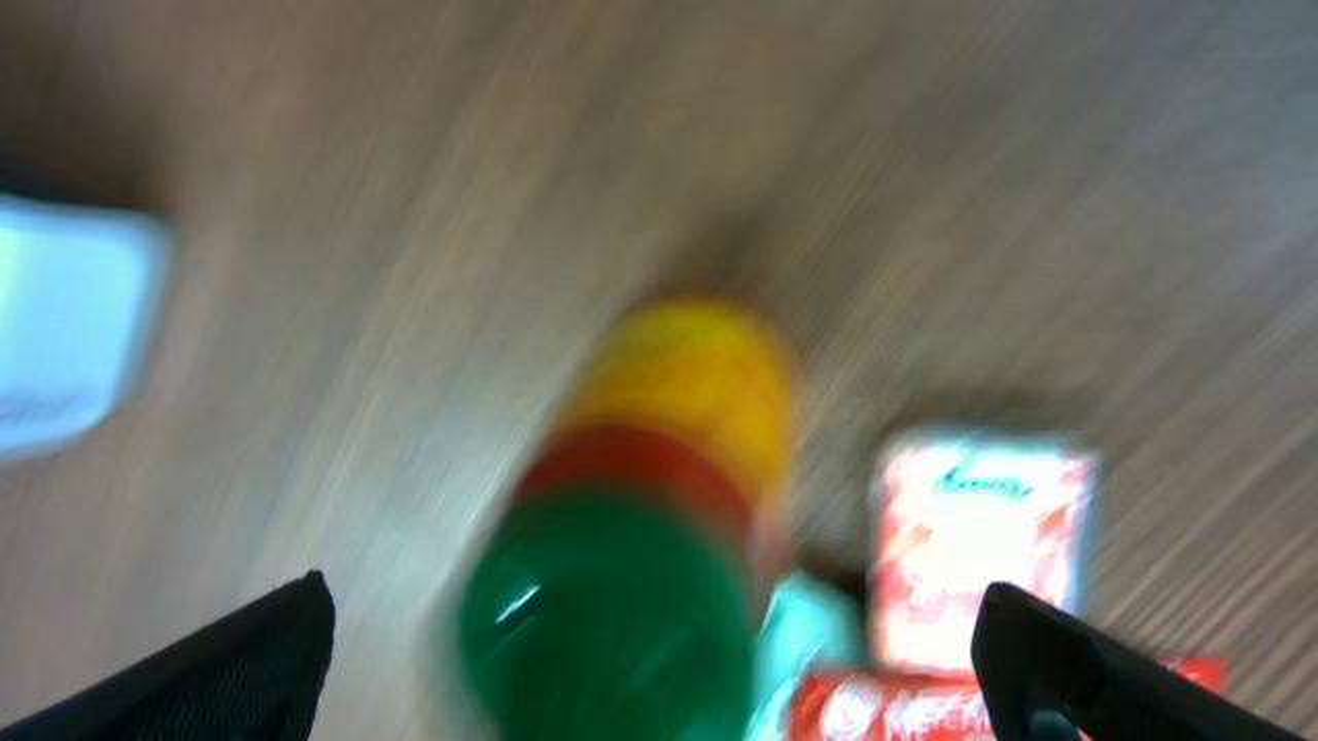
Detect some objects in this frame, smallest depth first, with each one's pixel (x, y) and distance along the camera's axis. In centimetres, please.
1. red and white box: [960, 511]; 19.5 cm
2. teal plastic object: [808, 624]; 21.2 cm
3. white plastic container: [81, 287]; 22.0 cm

